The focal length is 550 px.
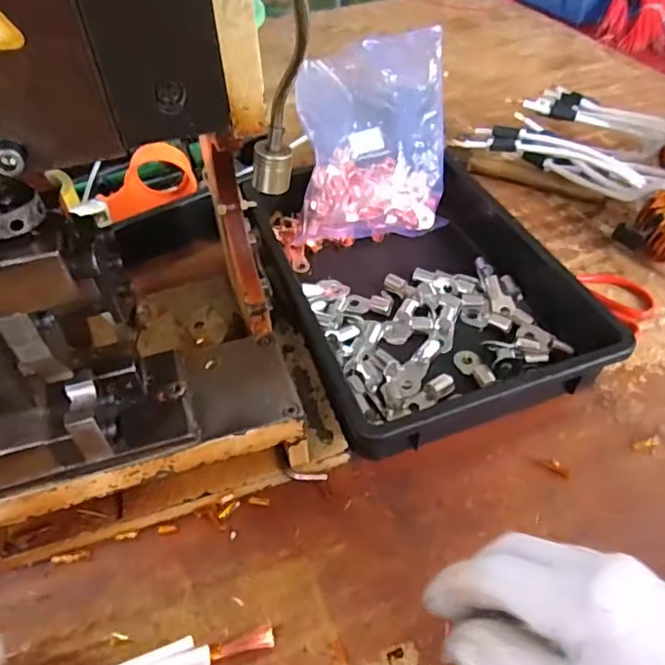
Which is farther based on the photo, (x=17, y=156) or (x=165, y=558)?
(x=165, y=558)

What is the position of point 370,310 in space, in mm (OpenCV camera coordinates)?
(38, -22, 560)

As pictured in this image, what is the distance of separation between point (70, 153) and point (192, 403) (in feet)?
0.685

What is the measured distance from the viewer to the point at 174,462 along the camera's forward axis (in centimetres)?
37.8

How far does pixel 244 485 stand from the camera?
430 millimetres

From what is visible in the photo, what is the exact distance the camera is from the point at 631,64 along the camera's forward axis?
38.00 inches

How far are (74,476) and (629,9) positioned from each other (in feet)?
4.073

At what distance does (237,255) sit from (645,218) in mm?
444

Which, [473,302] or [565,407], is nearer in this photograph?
[565,407]

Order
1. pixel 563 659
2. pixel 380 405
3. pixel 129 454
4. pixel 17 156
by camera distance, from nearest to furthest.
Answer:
pixel 17 156 < pixel 563 659 < pixel 129 454 < pixel 380 405

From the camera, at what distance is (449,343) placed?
1.738 ft

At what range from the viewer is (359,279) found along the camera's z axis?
0.605m

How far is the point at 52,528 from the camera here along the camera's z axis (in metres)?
0.411

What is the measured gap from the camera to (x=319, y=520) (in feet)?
1.377

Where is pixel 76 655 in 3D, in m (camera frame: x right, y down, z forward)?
(-0.170, 0.215, 0.367)

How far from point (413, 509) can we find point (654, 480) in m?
0.193

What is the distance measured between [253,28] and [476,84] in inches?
32.63

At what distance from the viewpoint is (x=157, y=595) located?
1.278ft

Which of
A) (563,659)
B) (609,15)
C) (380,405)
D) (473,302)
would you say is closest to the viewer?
(563,659)

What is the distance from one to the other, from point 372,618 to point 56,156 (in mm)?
334

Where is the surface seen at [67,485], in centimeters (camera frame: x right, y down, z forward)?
(-17.2, 10.0, 36.0)

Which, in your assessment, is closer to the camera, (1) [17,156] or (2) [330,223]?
(1) [17,156]

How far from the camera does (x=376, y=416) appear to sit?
46.3 centimetres
